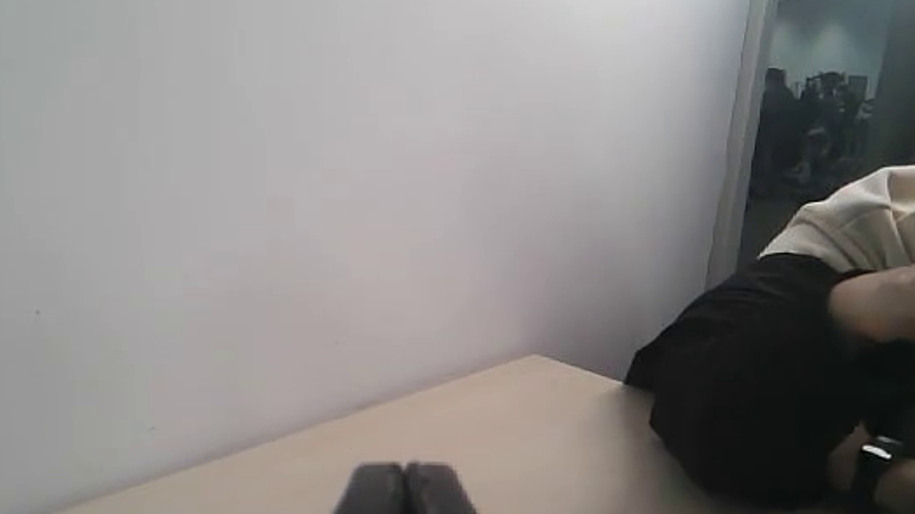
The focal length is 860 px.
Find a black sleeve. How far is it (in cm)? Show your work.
Location: (757, 380)
Edges: (682, 465), (837, 331)
Apparent size = √((837 - 682)² + (465 - 331)²) = 205 px
True size ≈ 16.0 cm
Distance = focal length · true size / apparent size = 860 · 16.0 / 205 = 67.1 cm
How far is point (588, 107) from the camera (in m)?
1.026
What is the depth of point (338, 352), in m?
0.861
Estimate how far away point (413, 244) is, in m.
0.889
